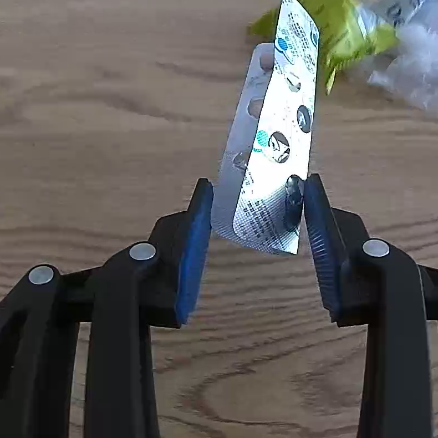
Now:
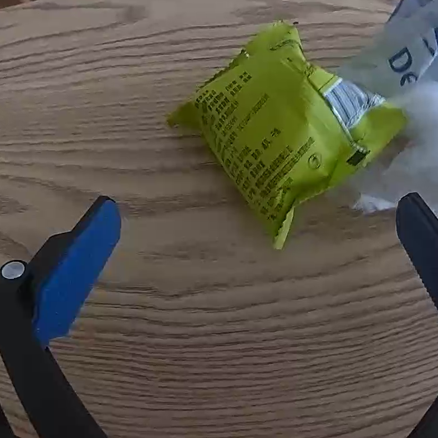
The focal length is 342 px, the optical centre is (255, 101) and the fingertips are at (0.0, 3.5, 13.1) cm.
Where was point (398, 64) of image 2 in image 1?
[393, 12]
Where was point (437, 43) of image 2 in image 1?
[418, 1]
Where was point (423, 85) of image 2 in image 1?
[408, 24]
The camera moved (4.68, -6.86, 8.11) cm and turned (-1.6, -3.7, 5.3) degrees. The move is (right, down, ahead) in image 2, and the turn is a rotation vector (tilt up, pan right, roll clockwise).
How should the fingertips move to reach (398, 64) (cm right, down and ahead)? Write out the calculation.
In image 1: (393, 12)
Lens distortion: too large to triangulate
Depth: about 15.8 cm
Right of the camera: about 7.1 cm
Down from the camera: about -1.8 cm
From the fingertips = (right, down, depth) - fingertips = (7.1, -1.8, 15.8) - (0.0, 3.5, 13.1) = (7.1, -5.3, 2.7) cm
Would the fingertips close on that exact spot? no
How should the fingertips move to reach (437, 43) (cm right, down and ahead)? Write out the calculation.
In image 1: (418, 1)
Lens distortion: too large to triangulate
Depth: about 14.5 cm
Right of the camera: about 8.7 cm
Down from the camera: about -2.8 cm
From the fingertips = (right, down, depth) - fingertips = (8.7, -2.8, 14.5) - (0.0, 3.5, 13.1) = (8.7, -6.3, 1.4) cm
Would the fingertips close on that exact spot? no
